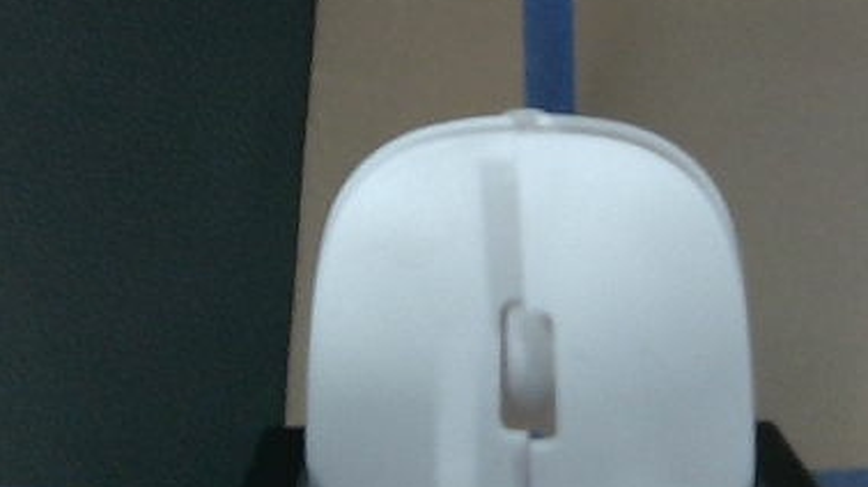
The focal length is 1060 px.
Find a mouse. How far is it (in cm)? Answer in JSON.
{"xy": [533, 410], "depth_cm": 13.6}
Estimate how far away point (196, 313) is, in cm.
21.3
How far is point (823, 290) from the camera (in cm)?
21.7
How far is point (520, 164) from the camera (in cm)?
13.6
